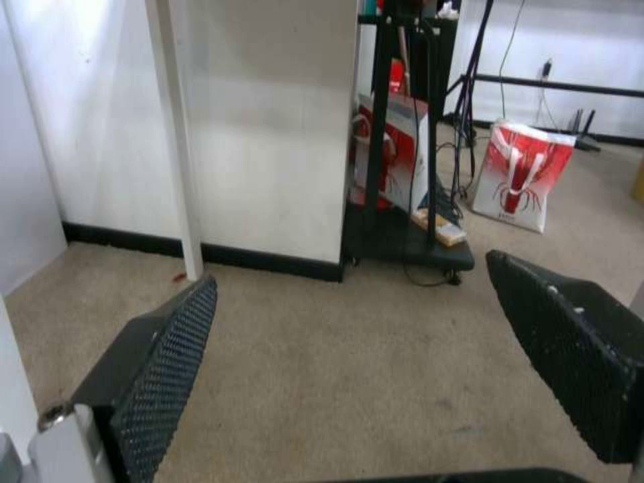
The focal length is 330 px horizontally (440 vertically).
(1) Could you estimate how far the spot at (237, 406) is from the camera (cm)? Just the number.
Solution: 68.6
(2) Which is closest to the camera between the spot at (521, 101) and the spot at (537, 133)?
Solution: spot at (537, 133)
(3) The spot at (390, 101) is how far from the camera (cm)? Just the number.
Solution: 110.6
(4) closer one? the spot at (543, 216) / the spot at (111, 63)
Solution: spot at (111, 63)
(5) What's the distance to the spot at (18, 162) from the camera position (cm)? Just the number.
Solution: 86.0
